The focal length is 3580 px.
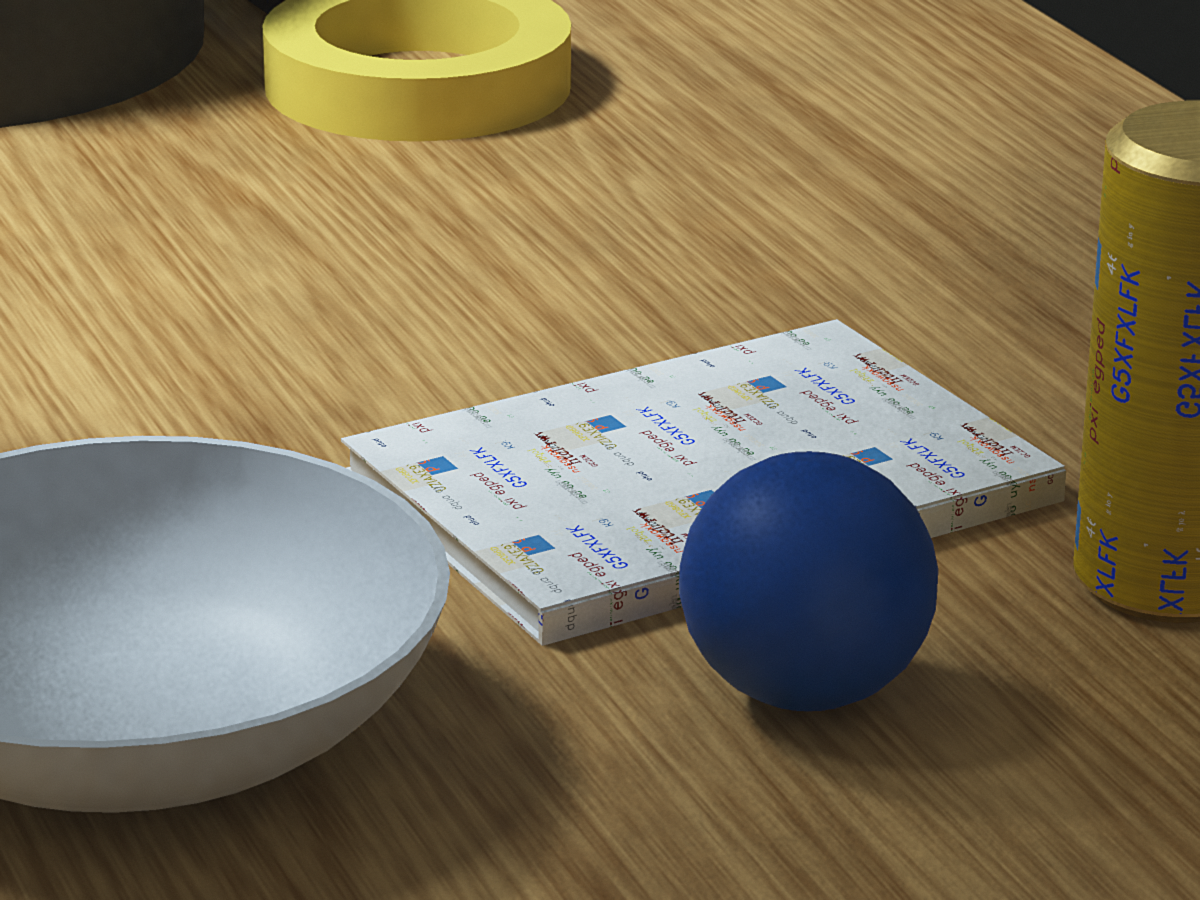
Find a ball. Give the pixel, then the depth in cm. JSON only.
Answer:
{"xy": [808, 581], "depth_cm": 88.9}

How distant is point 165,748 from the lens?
82.9cm

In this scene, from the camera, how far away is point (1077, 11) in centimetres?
396.8

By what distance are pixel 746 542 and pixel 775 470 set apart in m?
0.023

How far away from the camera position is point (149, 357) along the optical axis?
3.679 feet

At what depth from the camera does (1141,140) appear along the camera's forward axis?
3.044ft

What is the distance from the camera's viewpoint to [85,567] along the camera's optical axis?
0.963 m

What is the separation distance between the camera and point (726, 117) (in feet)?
4.310

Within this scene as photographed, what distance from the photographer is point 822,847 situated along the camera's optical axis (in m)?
0.871

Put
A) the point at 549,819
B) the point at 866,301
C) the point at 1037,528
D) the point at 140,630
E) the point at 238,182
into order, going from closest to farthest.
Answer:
the point at 549,819, the point at 140,630, the point at 1037,528, the point at 866,301, the point at 238,182

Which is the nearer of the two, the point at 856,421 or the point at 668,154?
the point at 856,421

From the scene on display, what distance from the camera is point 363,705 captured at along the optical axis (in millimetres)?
860

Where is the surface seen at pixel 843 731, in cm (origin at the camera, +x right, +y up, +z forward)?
(6.3, -7.2, 92.0)

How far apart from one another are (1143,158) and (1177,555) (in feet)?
0.365

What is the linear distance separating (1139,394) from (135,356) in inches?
13.31

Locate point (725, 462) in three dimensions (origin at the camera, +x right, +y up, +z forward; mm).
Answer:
(36, -4, 1034)

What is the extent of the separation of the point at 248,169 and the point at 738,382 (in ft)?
0.844

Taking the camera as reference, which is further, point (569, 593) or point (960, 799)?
point (569, 593)
